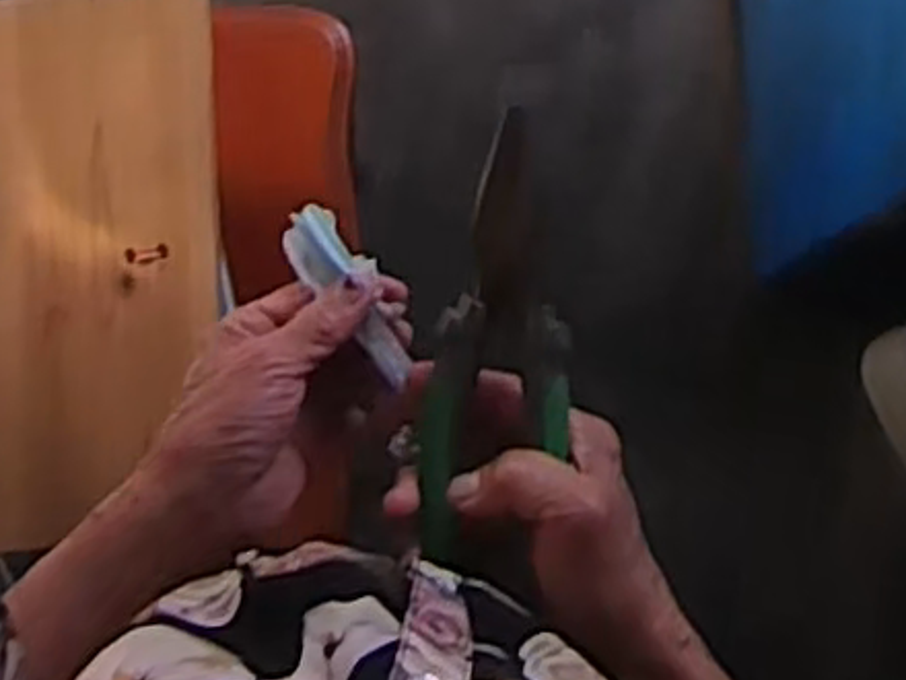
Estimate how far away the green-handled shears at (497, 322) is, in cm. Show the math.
Opposite edges: (519, 107), (451, 566)
Actual size across the line of sight ≈ 18.4 cm
Apparent size = √((519 - 451)² + (566 - 107)²) = 464 px
Focal length ≈ 1290 px
Depth = focal length · actual size / apparent size = 1290 · 18.4 / 464 = 51.2 cm
